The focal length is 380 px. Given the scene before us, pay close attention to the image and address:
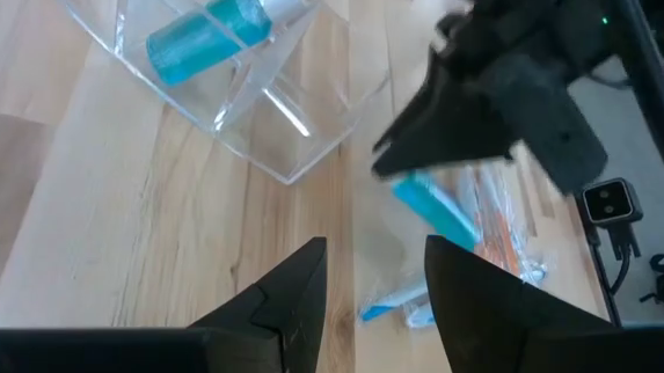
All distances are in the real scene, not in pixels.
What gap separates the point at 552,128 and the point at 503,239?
0.731 ft

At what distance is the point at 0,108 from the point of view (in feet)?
0.61

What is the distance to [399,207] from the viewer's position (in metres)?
0.29

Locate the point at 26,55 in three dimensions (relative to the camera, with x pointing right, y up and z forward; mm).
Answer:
(-159, 68, 199)

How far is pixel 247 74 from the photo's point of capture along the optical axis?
26.6 centimetres

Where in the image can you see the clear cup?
(224,85)

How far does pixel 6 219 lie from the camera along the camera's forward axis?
170 mm

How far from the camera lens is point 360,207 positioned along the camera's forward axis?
272 mm

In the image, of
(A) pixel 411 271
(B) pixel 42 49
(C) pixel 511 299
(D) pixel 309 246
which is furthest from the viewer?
(A) pixel 411 271

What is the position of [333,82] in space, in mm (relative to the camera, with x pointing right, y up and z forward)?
(1, 84, 306)

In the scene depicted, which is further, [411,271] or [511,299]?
[411,271]

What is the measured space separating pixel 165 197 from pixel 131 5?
0.430 ft

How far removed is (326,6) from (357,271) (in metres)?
0.24

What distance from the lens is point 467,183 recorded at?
0.34 metres

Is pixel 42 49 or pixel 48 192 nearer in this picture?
pixel 48 192

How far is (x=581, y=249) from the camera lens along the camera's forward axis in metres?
0.40

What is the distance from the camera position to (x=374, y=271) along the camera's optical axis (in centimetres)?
25.6

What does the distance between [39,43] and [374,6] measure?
0.937 feet
